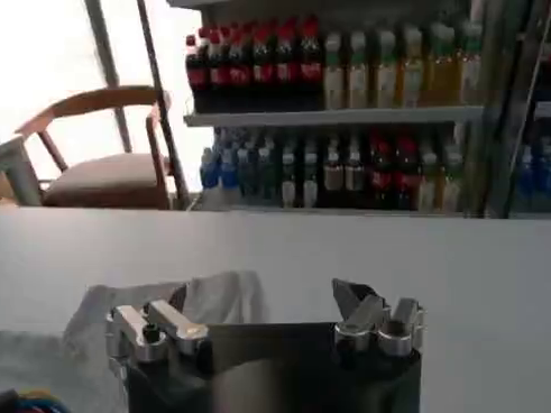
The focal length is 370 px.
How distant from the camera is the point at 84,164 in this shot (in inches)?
62.22

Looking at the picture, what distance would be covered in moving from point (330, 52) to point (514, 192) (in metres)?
0.643

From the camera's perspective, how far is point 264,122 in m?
1.170

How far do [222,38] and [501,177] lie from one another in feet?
2.978

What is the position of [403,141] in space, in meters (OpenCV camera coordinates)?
(0.390, -0.197, 1.169)

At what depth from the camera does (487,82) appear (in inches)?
40.99

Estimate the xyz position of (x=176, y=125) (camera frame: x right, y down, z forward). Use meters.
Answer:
(-0.508, -0.415, 1.883)

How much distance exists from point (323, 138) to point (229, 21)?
0.548 m

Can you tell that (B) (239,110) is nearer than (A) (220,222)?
No

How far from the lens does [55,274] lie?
1.323 feet

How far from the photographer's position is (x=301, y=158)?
1.243m

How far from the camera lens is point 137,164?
4.947 feet

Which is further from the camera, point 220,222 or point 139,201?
point 139,201

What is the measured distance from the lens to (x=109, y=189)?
4.503ft

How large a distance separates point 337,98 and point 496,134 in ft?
1.425

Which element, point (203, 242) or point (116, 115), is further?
point (116, 115)

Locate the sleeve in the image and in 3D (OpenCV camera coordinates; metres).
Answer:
(93, 320), at (-0.171, 0.107, 0.336)

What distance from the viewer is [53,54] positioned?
185.6 cm
